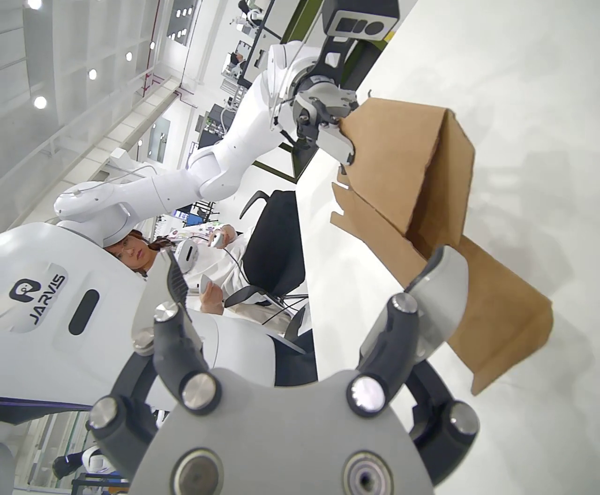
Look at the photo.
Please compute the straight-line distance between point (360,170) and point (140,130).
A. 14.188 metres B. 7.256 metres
B
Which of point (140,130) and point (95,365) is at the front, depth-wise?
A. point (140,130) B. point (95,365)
B
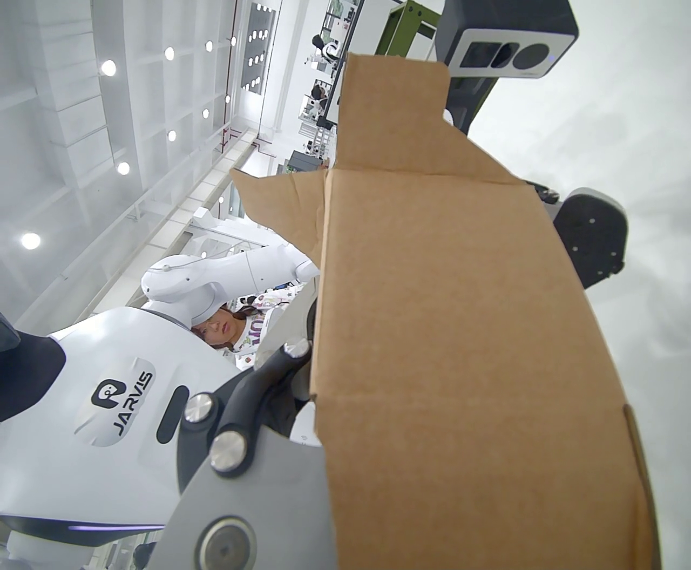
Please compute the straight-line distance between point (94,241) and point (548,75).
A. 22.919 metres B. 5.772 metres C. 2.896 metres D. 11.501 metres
B
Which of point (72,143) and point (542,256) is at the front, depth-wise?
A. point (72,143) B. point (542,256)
B
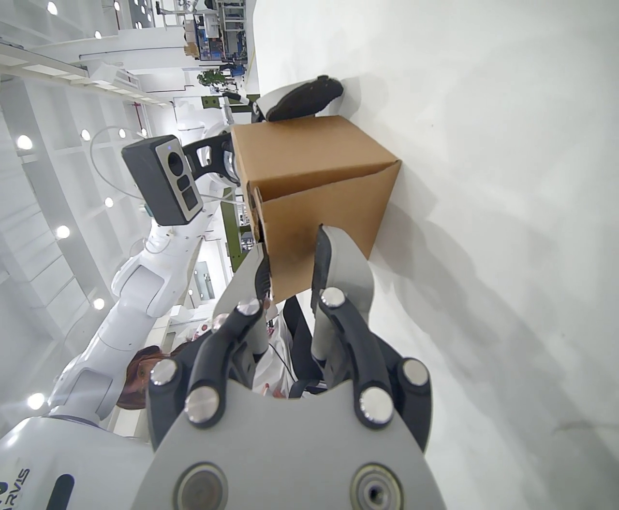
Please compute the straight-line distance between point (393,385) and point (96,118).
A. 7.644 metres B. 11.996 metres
A
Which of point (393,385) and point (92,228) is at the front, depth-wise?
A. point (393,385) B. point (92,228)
A
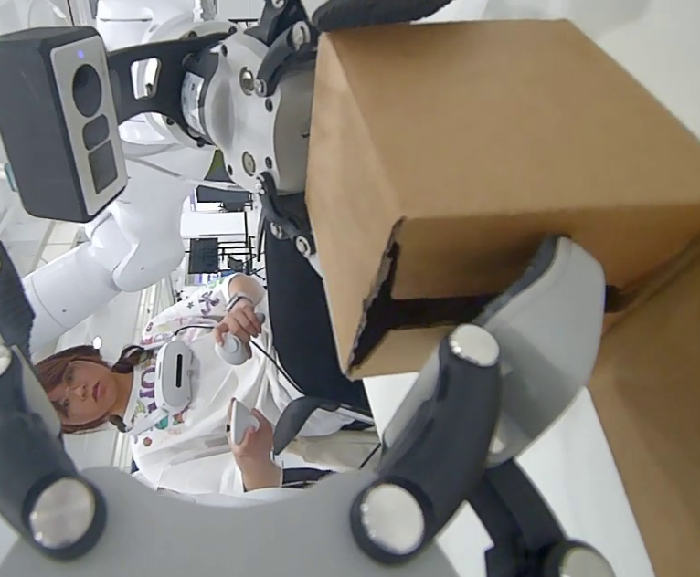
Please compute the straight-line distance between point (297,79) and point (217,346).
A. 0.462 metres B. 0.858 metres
B
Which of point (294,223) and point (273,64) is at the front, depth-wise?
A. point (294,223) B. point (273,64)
B
